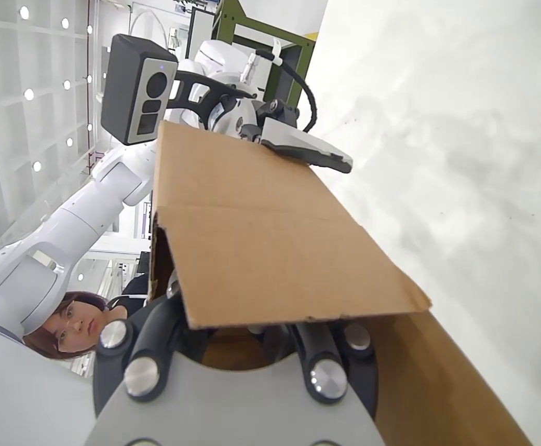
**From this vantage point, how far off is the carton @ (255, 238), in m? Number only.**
0.08

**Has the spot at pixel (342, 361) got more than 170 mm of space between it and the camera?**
No.

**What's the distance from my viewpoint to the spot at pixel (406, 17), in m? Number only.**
0.30

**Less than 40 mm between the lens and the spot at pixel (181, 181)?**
No.

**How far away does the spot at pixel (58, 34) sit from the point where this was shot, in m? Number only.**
3.76

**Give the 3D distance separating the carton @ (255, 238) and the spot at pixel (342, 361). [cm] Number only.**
4

